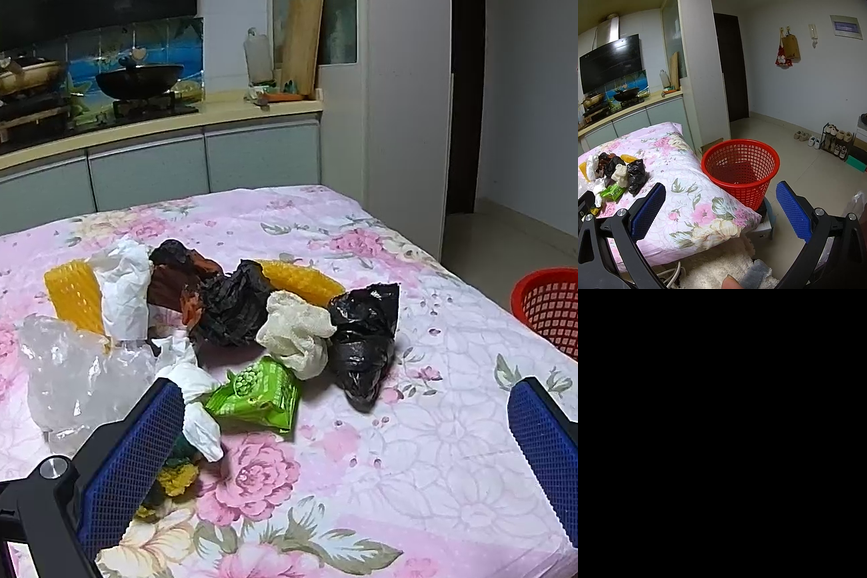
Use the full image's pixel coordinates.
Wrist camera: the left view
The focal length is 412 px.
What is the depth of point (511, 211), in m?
2.393
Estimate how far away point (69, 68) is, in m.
1.228
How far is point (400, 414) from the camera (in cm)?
23.9
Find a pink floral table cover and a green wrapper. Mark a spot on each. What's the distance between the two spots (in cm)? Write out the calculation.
Pink floral table cover: pixel (411, 468), depth ~ 20.2 cm
Green wrapper: pixel (256, 398), depth ~ 22.3 cm
Difference in the image plane ~ 9.2 cm
Depth difference = 22.3 - 20.2 = 2.1 cm
Straight-line distance = sqrt(difference in the image plane**2 + depth difference**2) = sqrt(9.2**2 + 2.1**2) = 9.4 cm
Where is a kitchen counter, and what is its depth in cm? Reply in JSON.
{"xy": [78, 147], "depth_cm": 95.8}
